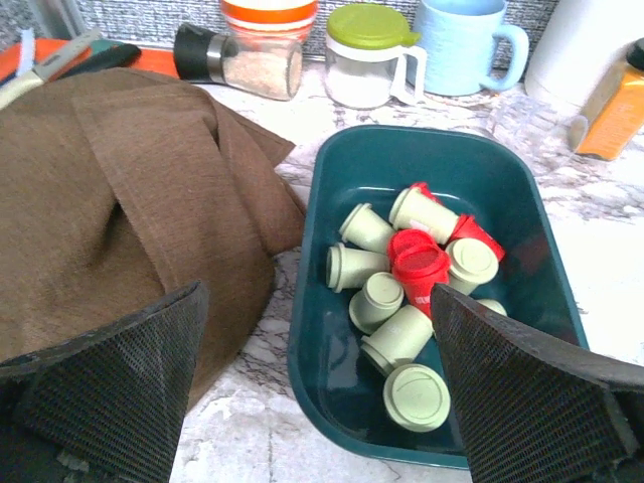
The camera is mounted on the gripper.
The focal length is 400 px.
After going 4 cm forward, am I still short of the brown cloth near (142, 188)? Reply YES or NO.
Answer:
YES
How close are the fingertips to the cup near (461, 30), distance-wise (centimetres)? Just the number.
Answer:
36.8
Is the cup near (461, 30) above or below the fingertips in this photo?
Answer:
above
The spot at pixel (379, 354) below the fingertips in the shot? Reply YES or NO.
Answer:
YES
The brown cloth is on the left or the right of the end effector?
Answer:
left
